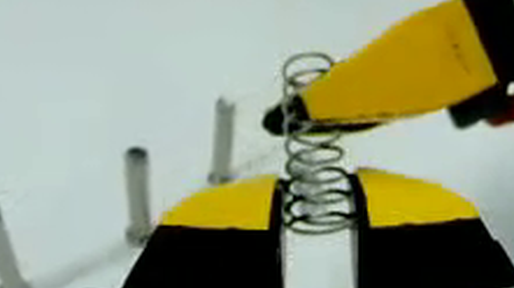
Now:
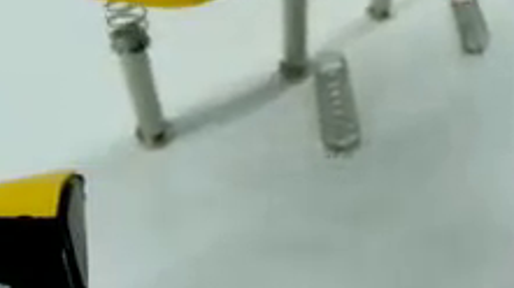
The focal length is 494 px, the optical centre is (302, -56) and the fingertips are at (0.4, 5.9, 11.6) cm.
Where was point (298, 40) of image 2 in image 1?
[142, 207]
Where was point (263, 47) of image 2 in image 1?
[112, 216]
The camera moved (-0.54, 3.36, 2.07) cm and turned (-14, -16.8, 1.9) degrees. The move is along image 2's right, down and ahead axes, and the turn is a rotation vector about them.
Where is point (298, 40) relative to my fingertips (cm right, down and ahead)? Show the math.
Match in image 1: (142, 207)
Lens distortion: too large to triangulate
Depth by eye ≈ 22.7 cm
Right of the camera = (x − centre x) × depth ÷ focal length = (298 − 302) × 22.7 ÷ 494 = -0.2 cm
Down from the camera = (y − centre y) × depth ÷ focal length = (40 − (-56)) × 22.7 ÷ 494 = 4.4 cm
Offset = (right, down, depth) − fingertips = (-0.2, 4.4, 22.7) − (0.4, 5.9, 11.6) = (-0.6, -1.5, 11.1) cm
Between the fingers? no
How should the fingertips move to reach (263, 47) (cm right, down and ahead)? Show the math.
Match in image 1: (112, 216)
Lens distortion: too large to triangulate
Depth by eye ≈ 25.7 cm
Right of the camera ≈ -2.1 cm
Down from the camera ≈ 5.5 cm
Offset = (right, down, depth) − fingertips = (-2.1, 5.5, 25.7) − (0.4, 5.9, 11.6) = (-2.5, -0.4, 14.1) cm
Between the fingers? no
